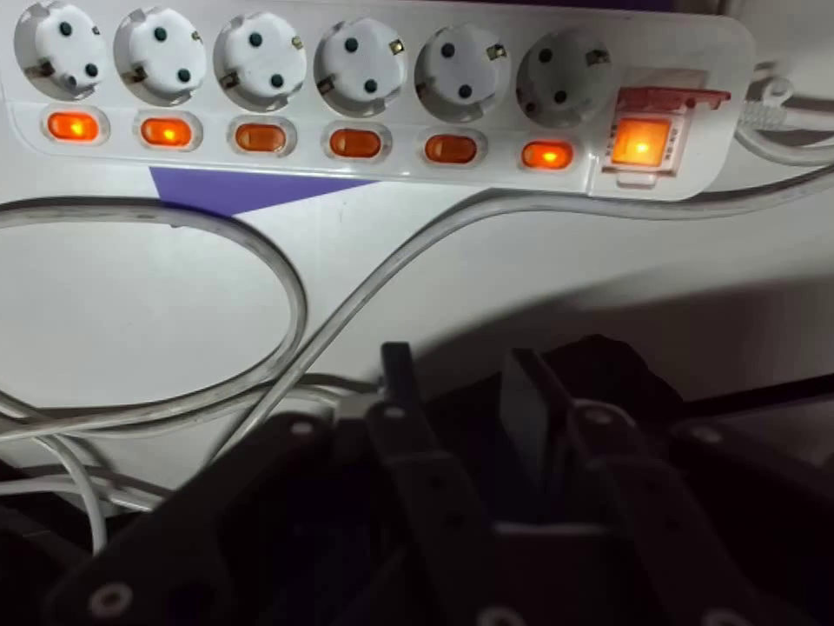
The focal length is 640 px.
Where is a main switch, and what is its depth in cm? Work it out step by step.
Pixel: (642, 141)
Edges: (615, 139), (667, 145)
Size in the image = √((667 − 615)² + (145 − 139)²) = 52 px
Physical size ≈ 2.3 cm
Distance = focal length × physical size / size in the image = 640 × 2.3 / 52 = 28.3 cm
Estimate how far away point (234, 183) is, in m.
0.329
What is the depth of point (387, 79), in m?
0.280
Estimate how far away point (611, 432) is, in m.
0.122
